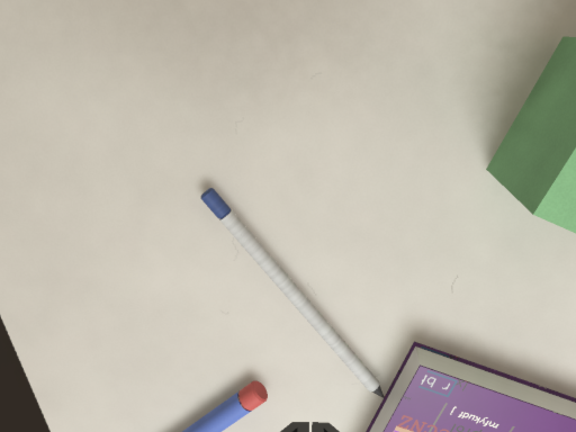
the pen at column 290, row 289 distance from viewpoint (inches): 9.7
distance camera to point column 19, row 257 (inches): 10.3
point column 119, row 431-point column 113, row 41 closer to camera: point column 113, row 41
